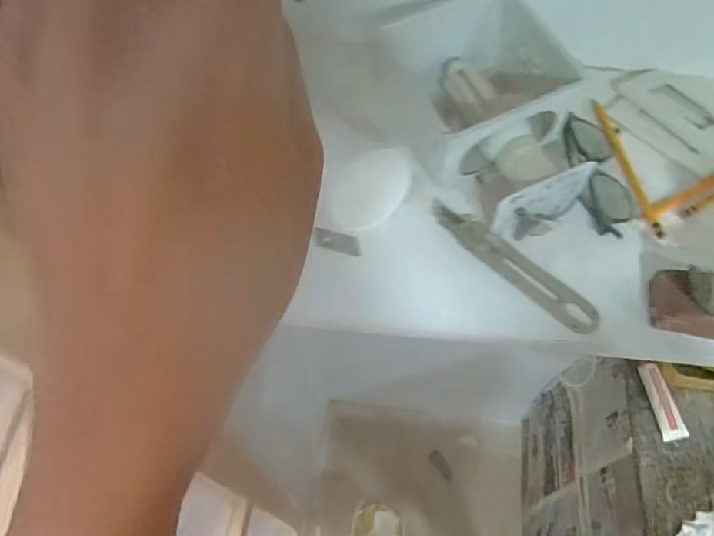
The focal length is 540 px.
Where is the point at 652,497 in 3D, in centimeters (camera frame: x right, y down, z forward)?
(54.1, 41.8, 94.6)

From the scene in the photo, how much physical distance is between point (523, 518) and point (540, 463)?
0.294 metres

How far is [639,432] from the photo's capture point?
1.008 meters

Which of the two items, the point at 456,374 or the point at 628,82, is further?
the point at 456,374

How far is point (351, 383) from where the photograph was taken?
198.1cm

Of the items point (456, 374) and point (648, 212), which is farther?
point (456, 374)

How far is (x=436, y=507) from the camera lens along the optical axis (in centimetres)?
192.6

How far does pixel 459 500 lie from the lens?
6.279ft

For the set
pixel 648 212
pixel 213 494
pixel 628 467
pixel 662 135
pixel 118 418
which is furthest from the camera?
pixel 628 467

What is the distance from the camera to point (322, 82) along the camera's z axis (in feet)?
1.856

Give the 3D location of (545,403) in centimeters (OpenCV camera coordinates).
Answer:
(59.3, 42.6, 165.0)

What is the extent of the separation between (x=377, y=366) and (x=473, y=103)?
1581 millimetres

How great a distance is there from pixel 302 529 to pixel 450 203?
5.156ft

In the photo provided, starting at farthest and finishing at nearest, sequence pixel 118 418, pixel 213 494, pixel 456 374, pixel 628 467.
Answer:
pixel 456 374 > pixel 628 467 > pixel 213 494 > pixel 118 418

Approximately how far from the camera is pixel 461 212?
49.0 centimetres

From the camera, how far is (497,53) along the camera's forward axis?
51.8 cm

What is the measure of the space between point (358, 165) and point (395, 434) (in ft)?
5.495

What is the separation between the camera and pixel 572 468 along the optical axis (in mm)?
1367

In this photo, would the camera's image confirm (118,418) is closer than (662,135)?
Yes

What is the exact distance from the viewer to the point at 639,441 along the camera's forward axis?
3.282 feet

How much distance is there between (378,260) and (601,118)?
0.280 m

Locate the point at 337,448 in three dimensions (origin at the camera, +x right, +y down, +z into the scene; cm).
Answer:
(-6.7, 65.3, 195.5)

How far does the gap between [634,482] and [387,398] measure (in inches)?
43.15
